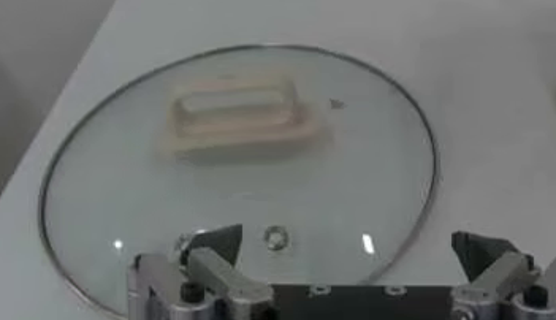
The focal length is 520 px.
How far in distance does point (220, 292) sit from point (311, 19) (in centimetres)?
41.0

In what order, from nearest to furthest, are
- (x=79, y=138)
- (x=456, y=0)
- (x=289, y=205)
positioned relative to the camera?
1. (x=289, y=205)
2. (x=79, y=138)
3. (x=456, y=0)

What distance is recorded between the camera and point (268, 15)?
539 millimetres

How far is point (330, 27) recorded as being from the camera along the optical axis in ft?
1.670

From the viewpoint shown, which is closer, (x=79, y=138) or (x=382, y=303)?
(x=382, y=303)

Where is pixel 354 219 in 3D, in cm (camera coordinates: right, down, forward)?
(4.9, 3.7, 33.5)

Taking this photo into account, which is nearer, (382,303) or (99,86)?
(382,303)

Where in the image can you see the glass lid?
(238, 171)

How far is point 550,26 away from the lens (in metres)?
0.471

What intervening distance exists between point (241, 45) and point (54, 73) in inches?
13.80

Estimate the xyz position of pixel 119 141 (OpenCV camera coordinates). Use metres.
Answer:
(-0.122, -0.015, 0.415)

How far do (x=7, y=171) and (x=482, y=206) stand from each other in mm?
759

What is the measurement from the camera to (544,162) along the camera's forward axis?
35.7cm

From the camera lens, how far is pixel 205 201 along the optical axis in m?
0.360

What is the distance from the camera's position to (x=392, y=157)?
1.209 ft

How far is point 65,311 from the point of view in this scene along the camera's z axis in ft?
1.062

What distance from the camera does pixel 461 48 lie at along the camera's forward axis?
1.517ft

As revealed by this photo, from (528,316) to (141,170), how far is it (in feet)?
0.982
